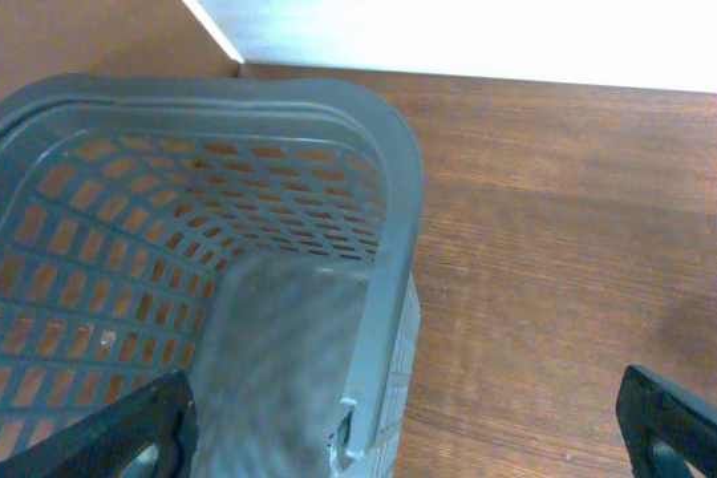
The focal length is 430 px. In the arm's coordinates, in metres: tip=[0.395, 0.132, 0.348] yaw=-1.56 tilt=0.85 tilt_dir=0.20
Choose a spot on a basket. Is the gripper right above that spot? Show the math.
Basket: pixel (202, 203)
Where the gripper would land: (482, 406)
Offset right in the picture ≈ -0.238 m
Offset up in the picture ≈ 0.171 m
Picture right, in the arm's axes = (cos(yaw), sin(yaw)) = (cos(-1.56), sin(-1.56)) = (0.011, -1.000)
Picture up, in the arm's axes = (-sin(yaw), cos(yaw)) = (1.000, 0.011)
Move = offset right · picture right + offset up · picture up = -0.238 · (0.011, -1.000) + 0.171 · (1.000, 0.011) = (0.168, 0.240) m
Goal = tip + move = (0.395, 0.132) + (0.168, 0.240) = (0.563, 0.372) m
Distance to move = √(0.168² + 0.240²) = 0.293 m
Lined up (within 0.02 m)? 0.293 ≥ 0.02, so no
